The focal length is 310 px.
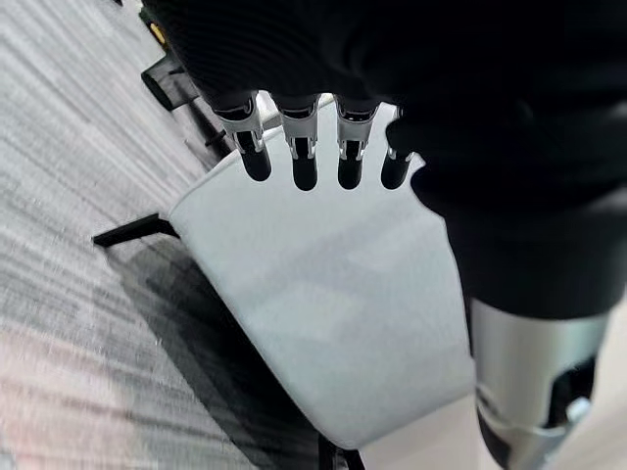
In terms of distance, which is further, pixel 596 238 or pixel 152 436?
pixel 152 436

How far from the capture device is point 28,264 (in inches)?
14.51

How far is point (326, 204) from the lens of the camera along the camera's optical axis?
45.9 cm

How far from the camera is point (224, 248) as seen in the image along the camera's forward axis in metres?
0.456

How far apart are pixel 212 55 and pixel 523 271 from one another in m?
0.088

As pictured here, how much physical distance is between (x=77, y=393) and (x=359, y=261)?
37.9cm

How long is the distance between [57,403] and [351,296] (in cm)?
36.4

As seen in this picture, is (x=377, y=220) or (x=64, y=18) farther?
(x=64, y=18)

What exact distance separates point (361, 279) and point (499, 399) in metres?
0.380

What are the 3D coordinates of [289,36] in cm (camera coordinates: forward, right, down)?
(6.6, -0.7, -4.6)

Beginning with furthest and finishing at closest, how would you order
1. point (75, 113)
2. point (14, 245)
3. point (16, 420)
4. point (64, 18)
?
1. point (64, 18)
2. point (75, 113)
3. point (14, 245)
4. point (16, 420)

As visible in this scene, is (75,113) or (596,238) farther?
(75,113)

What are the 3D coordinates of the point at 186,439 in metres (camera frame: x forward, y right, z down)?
(0.445, -0.193, 0.270)

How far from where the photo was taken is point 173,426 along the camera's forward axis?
1.432ft

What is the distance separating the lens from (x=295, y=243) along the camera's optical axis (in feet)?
1.512

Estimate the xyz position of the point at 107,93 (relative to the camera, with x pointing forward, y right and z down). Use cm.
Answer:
(81.4, -56.4, -42.2)

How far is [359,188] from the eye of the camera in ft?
1.509

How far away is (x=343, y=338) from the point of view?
1.552 ft

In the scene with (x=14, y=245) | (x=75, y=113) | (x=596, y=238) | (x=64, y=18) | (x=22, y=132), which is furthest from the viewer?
(x=64, y=18)

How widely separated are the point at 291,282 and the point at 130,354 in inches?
9.72

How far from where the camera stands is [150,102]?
108.2 cm

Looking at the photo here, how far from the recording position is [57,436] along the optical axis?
0.298 metres

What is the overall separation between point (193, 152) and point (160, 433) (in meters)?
1.097
